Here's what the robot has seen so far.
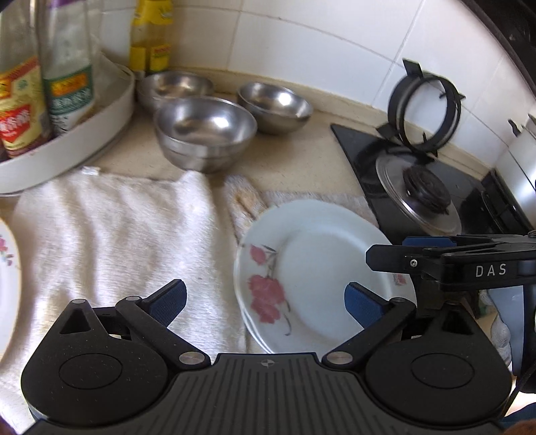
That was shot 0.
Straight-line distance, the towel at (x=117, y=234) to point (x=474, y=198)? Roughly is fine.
That's roughly 70 centimeters.
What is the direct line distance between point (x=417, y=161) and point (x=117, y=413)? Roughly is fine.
Looks like 57 centimeters.
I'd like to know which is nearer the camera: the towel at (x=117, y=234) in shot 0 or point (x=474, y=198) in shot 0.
It looks like the towel at (x=117, y=234) in shot 0 is nearer.
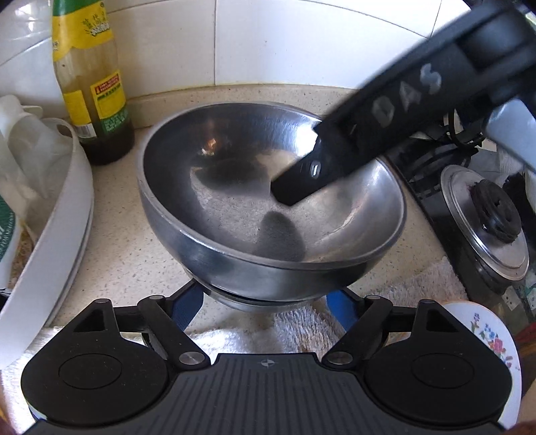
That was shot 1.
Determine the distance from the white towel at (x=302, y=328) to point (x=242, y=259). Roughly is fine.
roughly 10 centimeters
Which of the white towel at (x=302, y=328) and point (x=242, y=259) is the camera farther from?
The white towel at (x=302, y=328), I'd say.
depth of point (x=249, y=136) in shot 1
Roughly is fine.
Roughly 14 centimeters.
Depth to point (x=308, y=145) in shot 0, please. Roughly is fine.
The camera is 37 centimeters from point (x=308, y=145) in shot 0.
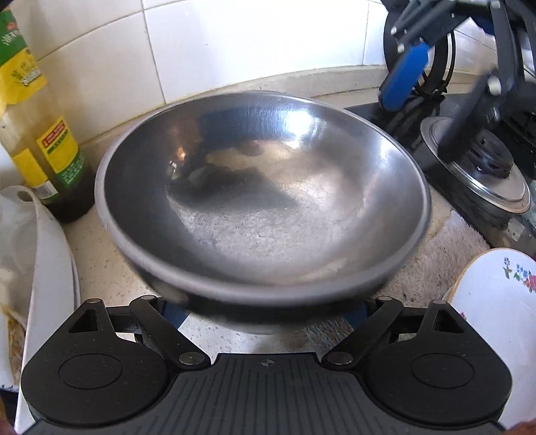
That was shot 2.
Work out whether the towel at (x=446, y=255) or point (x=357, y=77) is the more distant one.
Point (x=357, y=77) is the farther one.
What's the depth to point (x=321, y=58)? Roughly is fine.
30 centimeters from the camera.
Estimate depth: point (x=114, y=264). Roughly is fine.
Somewhere near 17 centimeters.
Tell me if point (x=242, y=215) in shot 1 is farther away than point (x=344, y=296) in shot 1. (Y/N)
Y.
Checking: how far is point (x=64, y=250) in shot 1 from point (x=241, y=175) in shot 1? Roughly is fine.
~14 centimeters
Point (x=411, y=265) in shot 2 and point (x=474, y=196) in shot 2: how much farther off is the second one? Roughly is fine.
My estimate is 3 centimeters.
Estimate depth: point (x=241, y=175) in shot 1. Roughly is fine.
Looks like 15 centimeters.
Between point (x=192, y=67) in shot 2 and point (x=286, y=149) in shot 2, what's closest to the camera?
point (x=286, y=149) in shot 2
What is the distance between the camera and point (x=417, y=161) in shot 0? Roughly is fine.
45 centimeters.
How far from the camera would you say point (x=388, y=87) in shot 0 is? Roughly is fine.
Looks like 43 centimeters.
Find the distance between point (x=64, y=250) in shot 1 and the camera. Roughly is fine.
The depth is 13 centimeters.
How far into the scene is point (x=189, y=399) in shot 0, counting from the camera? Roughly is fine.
I'd say 4 centimeters.
